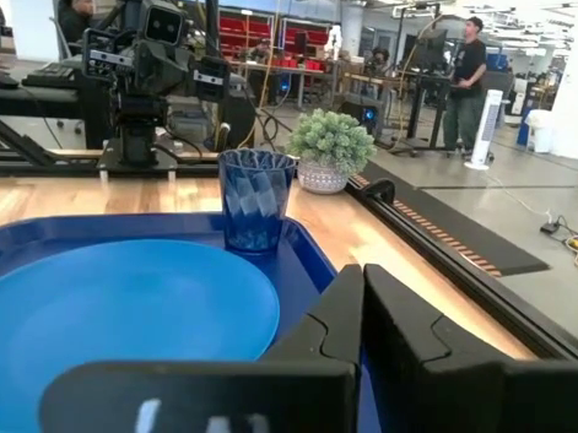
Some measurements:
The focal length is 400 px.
<question>How far should you strafe to line up with the dark-blue cup located at (258, 171)? Measure in cm.</question>
<answer>To be in line with the dark-blue cup located at (258, 171), the fingertips should slide 7.7 cm to the left.</answer>
<question>Report the depth value at the dark-blue cup located at (258, 171). Measure in cm.</question>
<answer>The camera depth at the dark-blue cup located at (258, 171) is 41.7 cm.</answer>
